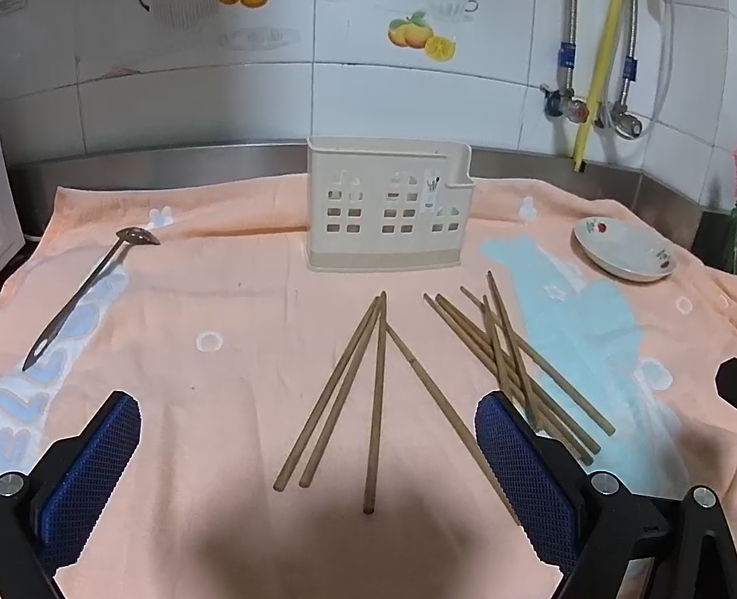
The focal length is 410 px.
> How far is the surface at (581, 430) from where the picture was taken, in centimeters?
The surface at (581, 430) is at a depth of 30.5 centimeters.
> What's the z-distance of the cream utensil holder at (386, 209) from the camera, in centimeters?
Looking through the camera, the cream utensil holder at (386, 209) is about 44.5 centimeters away.
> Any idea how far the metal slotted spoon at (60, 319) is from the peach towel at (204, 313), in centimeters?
Between the metal slotted spoon at (60, 319) and the peach towel at (204, 313), the distance is 15.5 centimeters.
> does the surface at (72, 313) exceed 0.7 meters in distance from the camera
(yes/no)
No
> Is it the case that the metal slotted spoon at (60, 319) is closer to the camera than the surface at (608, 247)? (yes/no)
Yes
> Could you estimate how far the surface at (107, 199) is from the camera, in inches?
From where the picture was taken, the surface at (107, 199) is about 18.7 inches away.
